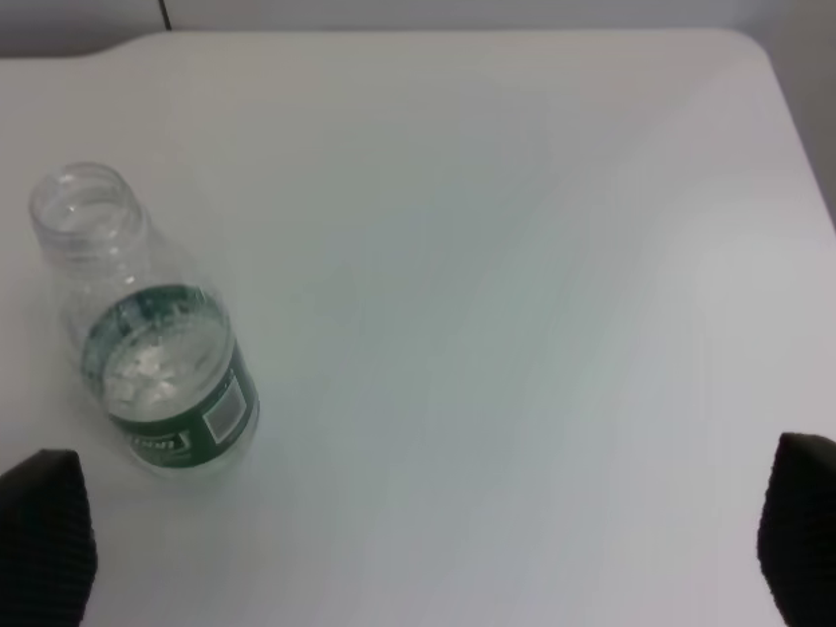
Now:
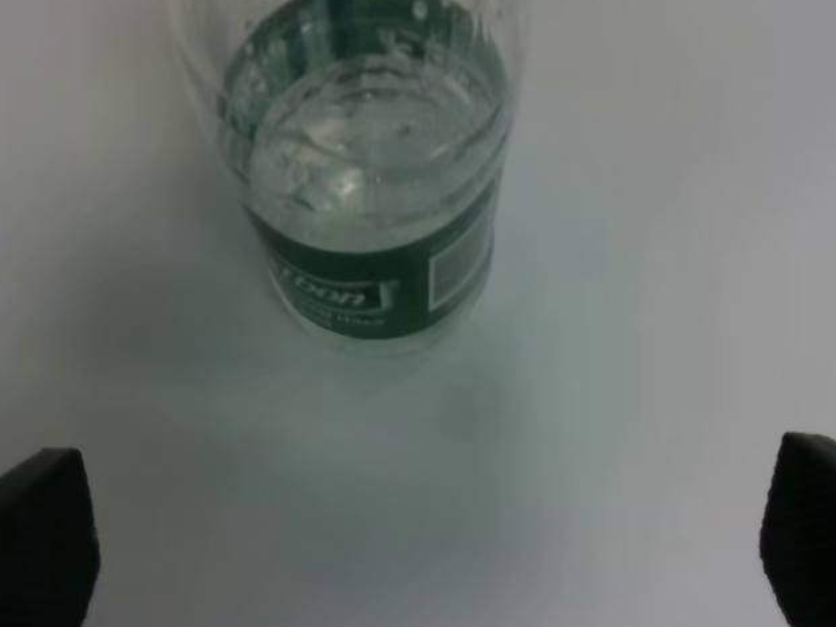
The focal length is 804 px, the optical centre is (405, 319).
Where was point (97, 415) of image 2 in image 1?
hidden
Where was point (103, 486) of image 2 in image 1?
hidden
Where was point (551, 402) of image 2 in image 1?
[303, 484]
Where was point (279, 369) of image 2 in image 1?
[139, 497]
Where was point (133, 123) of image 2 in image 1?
[31, 367]
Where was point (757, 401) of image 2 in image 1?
[418, 460]
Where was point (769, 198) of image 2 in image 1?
[416, 345]
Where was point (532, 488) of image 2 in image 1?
[296, 535]
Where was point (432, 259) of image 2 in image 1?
[203, 415]
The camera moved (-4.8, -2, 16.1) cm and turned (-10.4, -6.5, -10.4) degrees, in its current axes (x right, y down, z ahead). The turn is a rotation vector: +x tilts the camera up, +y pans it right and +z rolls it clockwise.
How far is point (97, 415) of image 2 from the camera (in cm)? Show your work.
In image 1: hidden, so can't triangulate
Depth by eye ≈ 20.5 cm
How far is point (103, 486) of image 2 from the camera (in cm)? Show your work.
In image 1: hidden, so can't triangulate
Depth by eye ≈ 19.9 cm
